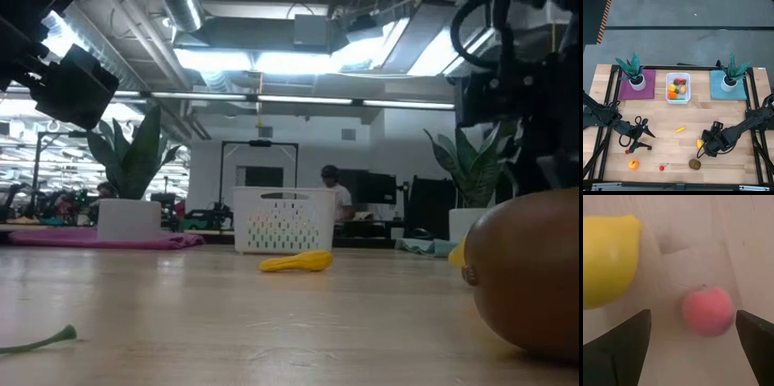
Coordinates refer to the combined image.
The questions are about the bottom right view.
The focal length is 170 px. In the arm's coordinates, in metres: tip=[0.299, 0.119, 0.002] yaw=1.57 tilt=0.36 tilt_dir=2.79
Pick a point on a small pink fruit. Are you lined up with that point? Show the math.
Small pink fruit: pixel (707, 311)
Spot straight below the gripper: (696, 317)
Gap right in the image ~ 0.006 m
Gap up in the image ~ 0.004 m
Image right, in the arm's axes = (cos(yaw), sin(yaw)) = (cos(1.57), sin(1.57)) = (0.001, 1.000)
Image up, in the arm's axes = (-sin(yaw), cos(yaw)) = (-1.000, 0.001)
Move = gap right * image right + gap up * image up = 0.006 * (0.001, 1.000) + 0.004 * (-1.000, 0.001) = (-0.004, 0.006) m
New position = tip + move = (0.299, 0.119) + (-0.004, 0.006) = (0.295, 0.125) m
Length of the move = sqrt((-0.004)**2 + 0.006**2) = 0.007 m
Lined up (within 0.02 m)? 0.007 < 0.02, so yes
